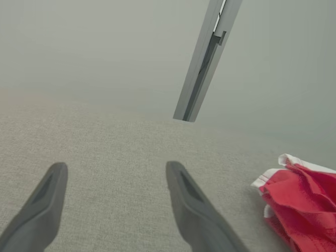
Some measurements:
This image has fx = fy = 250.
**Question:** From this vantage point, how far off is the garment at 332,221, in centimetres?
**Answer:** approximately 20.8 cm

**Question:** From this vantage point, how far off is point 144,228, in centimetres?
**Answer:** approximately 21.0 cm

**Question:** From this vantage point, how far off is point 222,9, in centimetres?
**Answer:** approximately 67.9 cm

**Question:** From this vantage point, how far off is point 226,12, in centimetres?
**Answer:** approximately 67.8 cm

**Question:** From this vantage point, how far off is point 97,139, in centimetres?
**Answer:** approximately 32.0 cm

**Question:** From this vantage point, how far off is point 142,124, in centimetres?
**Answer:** approximately 41.1 cm

